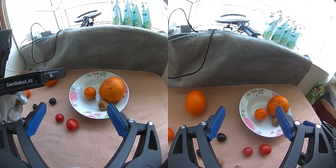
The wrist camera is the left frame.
Looking at the mandarin @ (89, 93), how wide is it? 3.7 centimetres
For the mandarin @ (89, 93) and the small brown fruit @ (103, 104), which is farther from the camera? the mandarin
Depth estimate for the floral plate @ (73, 95), please. 23.8 centimetres
